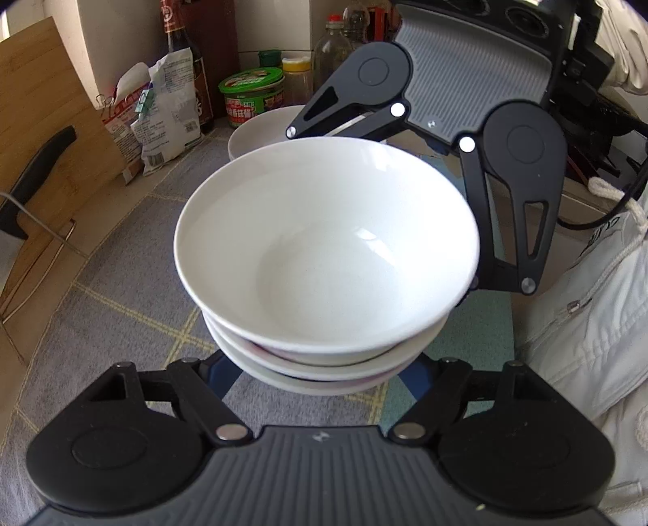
Query: So how far is the surface at column 130, row 160 from the surface at column 238, row 469? Report lengths in meters.
Result: From the surface at column 130, row 160 to the surface at column 238, row 469 it is 0.431 m.
Query: how far away is the surface at column 157, row 82 from the surface at column 193, row 168
Report lengths in meters.
Result: Going straight from the surface at column 193, row 168 to the surface at column 157, row 82 covers 0.139 m.
Query: Please tell me the depth of the surface at column 395, row 286 as seen from the camera. Report lengths in meters.
Result: From the viewpoint of this photo, the surface at column 395, row 286 is 0.130 m away.
Query: The surface at column 484, row 121 is less than 0.2 m from camera, true? Return a boolean.
Result: True
Query: Depth-wise, how much farther is the surface at column 193, row 168 than the surface at column 238, row 469? Report lengths in meters.
Result: Compared with the surface at column 238, row 469, the surface at column 193, row 168 is farther from the lens by 0.312 m.
